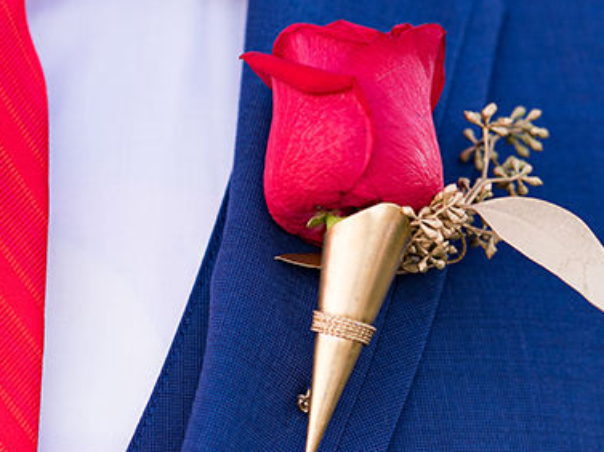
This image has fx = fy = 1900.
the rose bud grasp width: 5.5cm
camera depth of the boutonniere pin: 45.9cm
